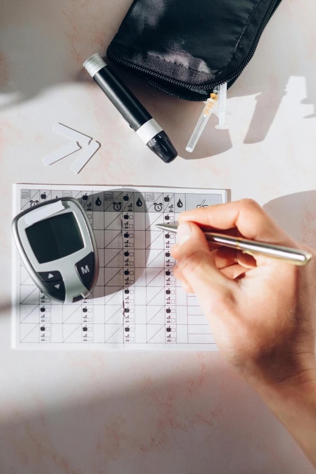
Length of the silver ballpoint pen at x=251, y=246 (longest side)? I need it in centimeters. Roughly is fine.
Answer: 11 cm
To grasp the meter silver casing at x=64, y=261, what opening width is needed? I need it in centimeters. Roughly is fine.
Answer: 6 cm
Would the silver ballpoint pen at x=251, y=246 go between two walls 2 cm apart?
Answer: yes
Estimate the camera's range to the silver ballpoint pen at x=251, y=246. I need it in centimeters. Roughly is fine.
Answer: 36 cm
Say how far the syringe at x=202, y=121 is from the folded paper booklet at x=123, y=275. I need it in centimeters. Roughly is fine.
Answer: 14 cm
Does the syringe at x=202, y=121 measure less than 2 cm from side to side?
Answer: yes
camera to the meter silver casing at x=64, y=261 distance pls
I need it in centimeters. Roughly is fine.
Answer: 39 cm
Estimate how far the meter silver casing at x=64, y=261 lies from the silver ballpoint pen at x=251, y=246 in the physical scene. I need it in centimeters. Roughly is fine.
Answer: 14 cm
